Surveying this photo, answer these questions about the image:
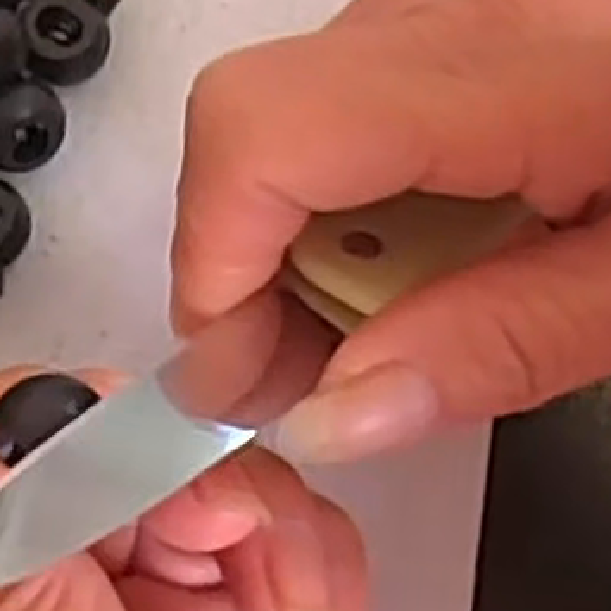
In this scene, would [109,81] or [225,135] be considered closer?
[225,135]

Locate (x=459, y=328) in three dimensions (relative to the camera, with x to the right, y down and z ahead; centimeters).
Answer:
(2.2, 0.3, 19.9)

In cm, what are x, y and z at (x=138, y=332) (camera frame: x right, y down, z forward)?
(-3.4, 0.5, 27.7)

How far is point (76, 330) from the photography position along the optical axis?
27.6 cm

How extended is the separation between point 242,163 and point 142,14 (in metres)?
0.115

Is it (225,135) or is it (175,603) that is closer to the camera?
(225,135)

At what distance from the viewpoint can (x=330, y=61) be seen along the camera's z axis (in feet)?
0.612

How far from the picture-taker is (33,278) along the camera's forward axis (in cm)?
27.9

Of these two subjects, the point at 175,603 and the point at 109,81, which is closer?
the point at 175,603

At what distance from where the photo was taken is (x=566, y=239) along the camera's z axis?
203 mm

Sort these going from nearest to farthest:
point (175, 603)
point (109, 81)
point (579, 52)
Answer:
point (579, 52) → point (175, 603) → point (109, 81)

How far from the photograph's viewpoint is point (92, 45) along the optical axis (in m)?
0.281

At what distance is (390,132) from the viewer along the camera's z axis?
185mm

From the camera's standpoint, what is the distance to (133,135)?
11.25 inches

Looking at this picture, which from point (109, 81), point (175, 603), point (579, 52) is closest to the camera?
point (579, 52)

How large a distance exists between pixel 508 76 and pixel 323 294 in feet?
0.162

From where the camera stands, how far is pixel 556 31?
18.1 centimetres

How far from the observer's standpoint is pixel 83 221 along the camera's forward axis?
282mm

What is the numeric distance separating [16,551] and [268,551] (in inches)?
2.03

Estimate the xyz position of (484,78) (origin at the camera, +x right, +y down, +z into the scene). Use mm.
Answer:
(24, -30, 182)

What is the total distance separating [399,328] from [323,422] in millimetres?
17

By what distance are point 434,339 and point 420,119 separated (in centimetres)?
3.3
